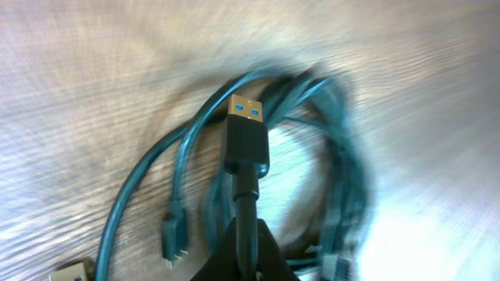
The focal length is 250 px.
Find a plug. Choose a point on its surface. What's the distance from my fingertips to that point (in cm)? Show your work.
Where the fingertips would meet: pixel (247, 230), depth ~ 9.5 cm
Plug: pixel (174, 223), depth ~ 12.2 cm
Ahead = object depth - fingertip depth = 12.2 - 9.5 = 2.7 cm
Right of the fingertips ~ -3.6 cm
Down from the fingertips ~ 0.6 cm
Total distance = sqrt(ahead**2 + right**2 + down**2) = sqrt(2.7**2 + (-3.6)**2 + 0.6**2) = 4.5 cm
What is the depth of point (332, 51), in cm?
19.0
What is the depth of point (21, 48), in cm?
9.9
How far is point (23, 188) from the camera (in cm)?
10.0
